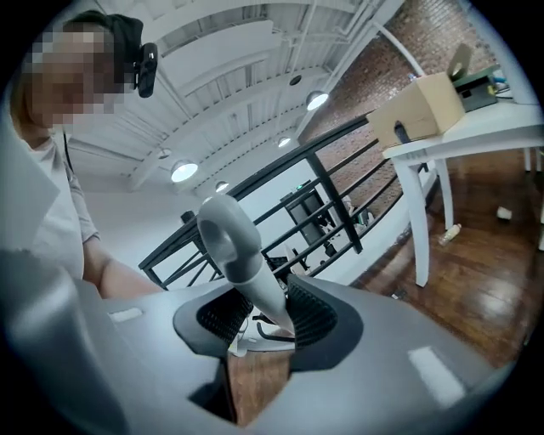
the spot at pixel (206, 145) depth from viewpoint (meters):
3.29
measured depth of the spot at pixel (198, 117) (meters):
2.07
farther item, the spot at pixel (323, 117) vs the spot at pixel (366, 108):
spot at pixel (323, 117)
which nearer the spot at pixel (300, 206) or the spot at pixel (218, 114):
spot at pixel (218, 114)
